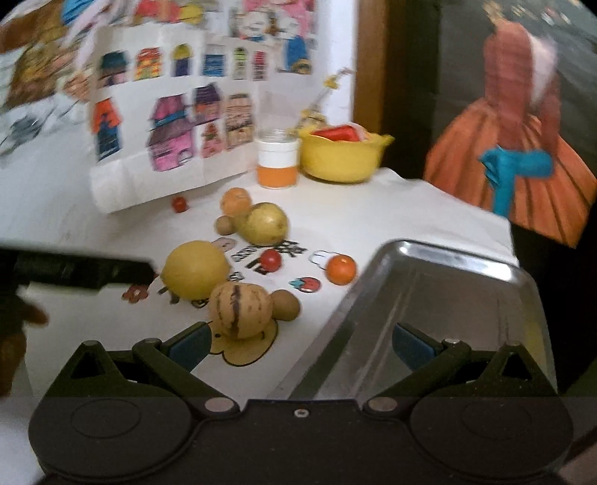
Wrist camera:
range to the surface at (76, 343):
18.6 cm
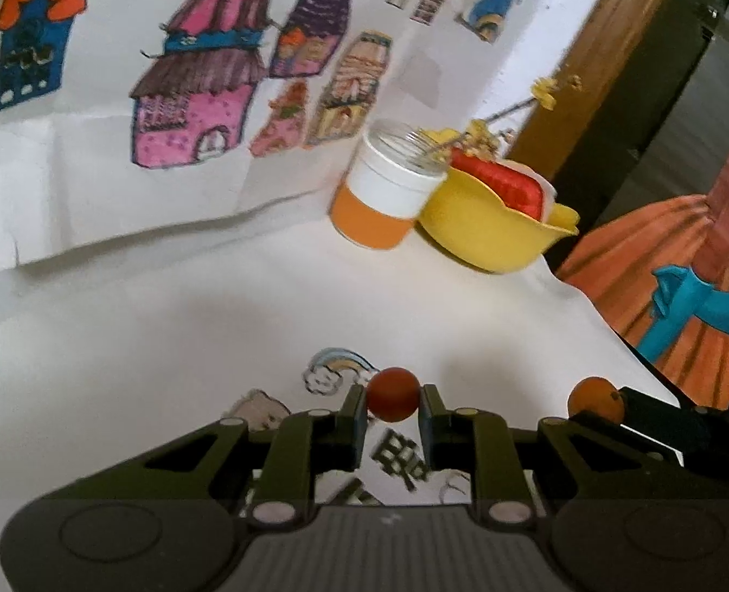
range to the surface at (380, 23):
25.1 cm
